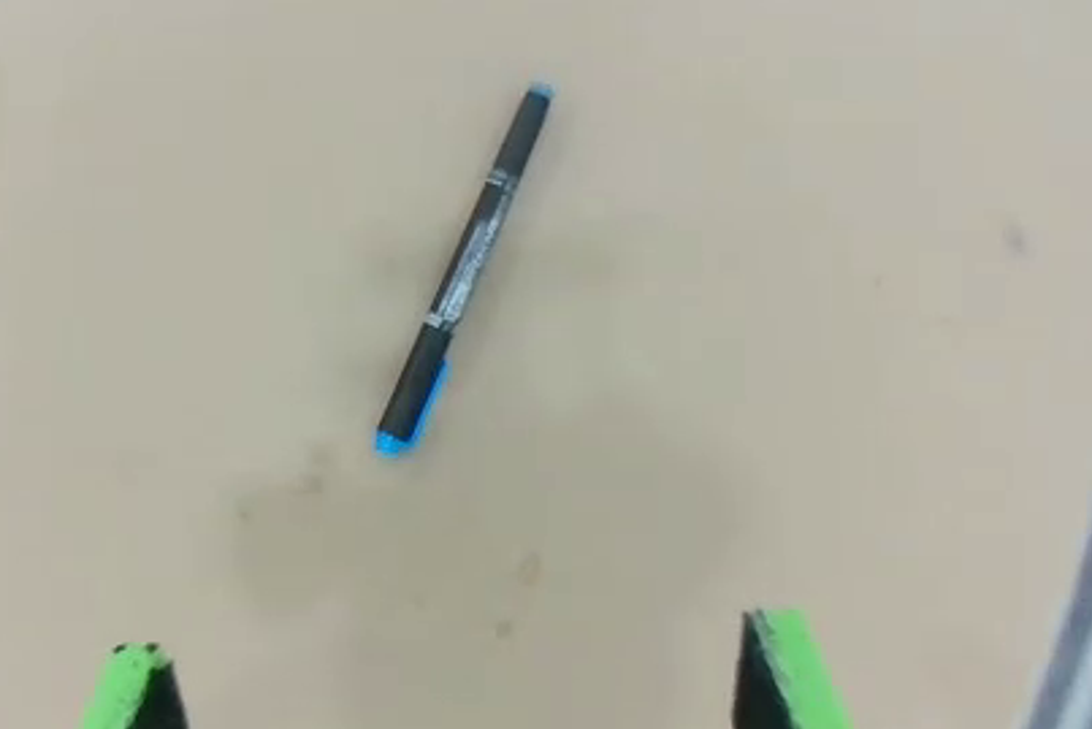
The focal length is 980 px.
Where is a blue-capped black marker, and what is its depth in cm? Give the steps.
Pixel: (426, 364)
Endpoints: (390, 452), (541, 84)
Apparent span = sqrt((541 - 390)**2 + (452 - 84)**2) = 398 px
Actual span ~ 13.2 cm
Depth = focal length * actual span / apparent span = 980 * 13.2 / 398 = 32.5 cm
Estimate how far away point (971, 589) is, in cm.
34.2
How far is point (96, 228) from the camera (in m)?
0.316
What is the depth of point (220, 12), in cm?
31.2
